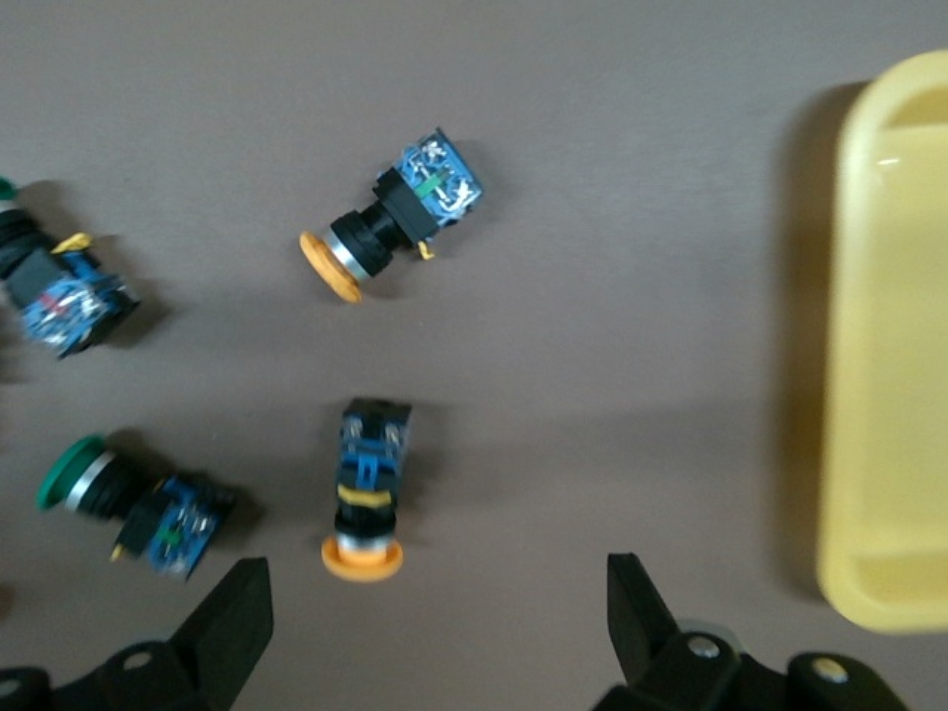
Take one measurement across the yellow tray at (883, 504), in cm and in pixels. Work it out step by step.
Real span ≈ 25.5 cm
Edges: (882, 76), (882, 630)
Span in pixels = 630 − 76 = 554 px
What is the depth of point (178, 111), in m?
0.258
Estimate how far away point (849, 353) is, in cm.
25.4
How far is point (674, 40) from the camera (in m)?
0.254
